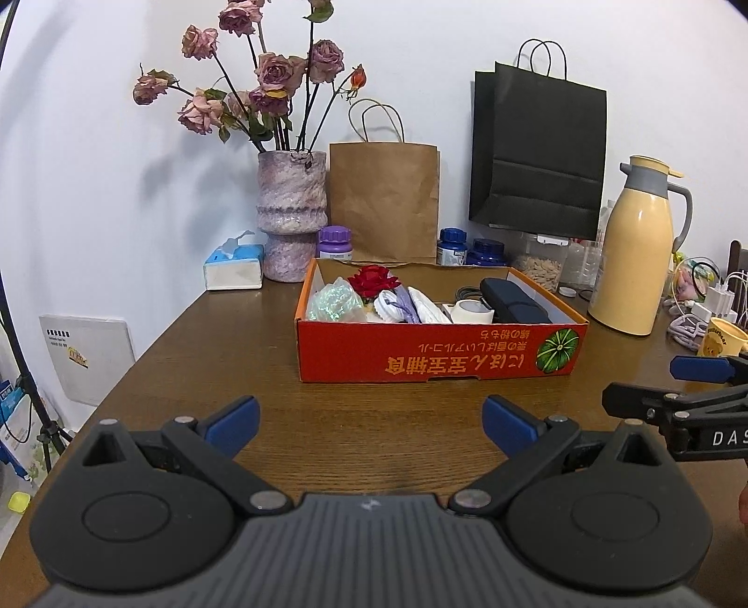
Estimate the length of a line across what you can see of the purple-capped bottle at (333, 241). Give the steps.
Actual size ≈ 5.8 cm
Opposite edges: (318, 241), (351, 243)
Size in pixels = √((351 − 318)² + (243 − 241)²) = 33 px
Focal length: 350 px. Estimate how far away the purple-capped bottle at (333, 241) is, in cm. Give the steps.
Depth = focal length × actual size / size in pixels = 350 × 5.8 / 33 = 61.5 cm
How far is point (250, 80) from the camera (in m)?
0.569
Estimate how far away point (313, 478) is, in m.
0.234
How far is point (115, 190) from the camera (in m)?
0.631
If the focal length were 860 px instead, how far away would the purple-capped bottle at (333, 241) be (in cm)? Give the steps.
Depth = focal length × actual size / size in pixels = 860 × 5.8 / 33 = 151.2 cm
